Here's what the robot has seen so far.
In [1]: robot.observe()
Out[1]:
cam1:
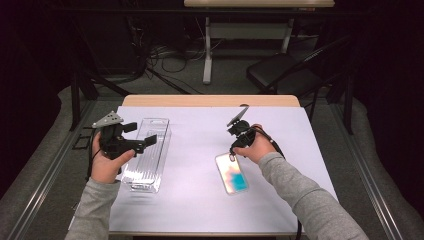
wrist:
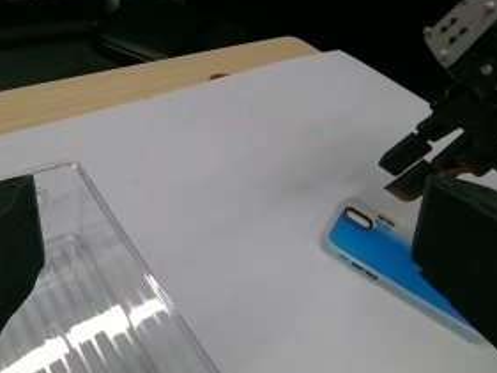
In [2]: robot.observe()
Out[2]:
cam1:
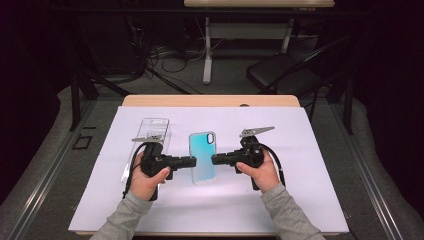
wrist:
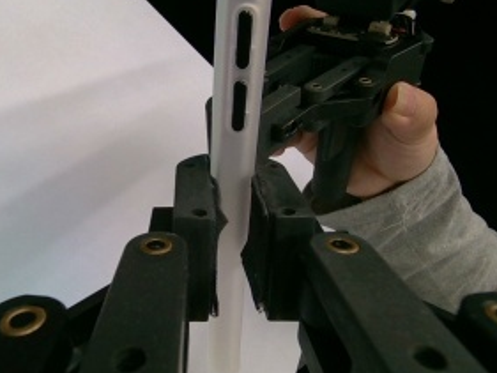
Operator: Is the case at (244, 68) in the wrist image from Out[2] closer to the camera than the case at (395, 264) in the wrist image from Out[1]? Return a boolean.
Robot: True
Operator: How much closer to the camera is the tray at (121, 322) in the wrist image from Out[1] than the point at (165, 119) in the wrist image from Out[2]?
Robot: 0.141 m.
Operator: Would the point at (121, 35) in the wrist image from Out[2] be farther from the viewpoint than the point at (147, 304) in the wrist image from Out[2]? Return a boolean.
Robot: True
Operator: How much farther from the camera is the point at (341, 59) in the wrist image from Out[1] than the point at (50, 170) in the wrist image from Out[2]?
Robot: 0.402 m.
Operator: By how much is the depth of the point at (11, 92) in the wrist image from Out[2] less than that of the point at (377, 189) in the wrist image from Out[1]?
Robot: 0.160 m.
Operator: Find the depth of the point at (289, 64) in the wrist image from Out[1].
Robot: 0.590 m.
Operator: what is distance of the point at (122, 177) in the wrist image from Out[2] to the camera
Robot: 0.297 m.
